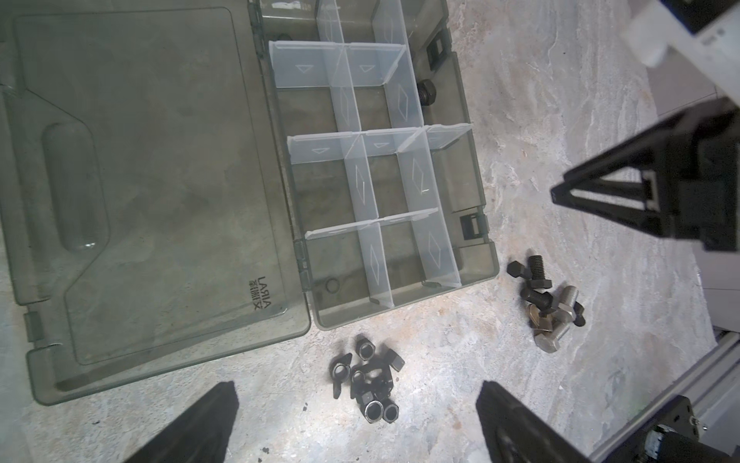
Turn this picture upside down. Is the screws at (x=549, y=305) then on the left or right of the lid? left
If the screws at (x=549, y=305) were slid sideways to the farther side edge of the photo, which edge would it reach, left or right? left
Scanning sideways across the image, starting from which edge, right or left, would the lid turn up sooner? left
If a photographer sorted just the lid and the screws at (x=549, y=305) into near and far layers, would the lid go in the foreground or the background? the foreground
To stretch a string straight from the camera to one object, which needs the longer string, the screws at (x=549, y=305) or the lid? the screws
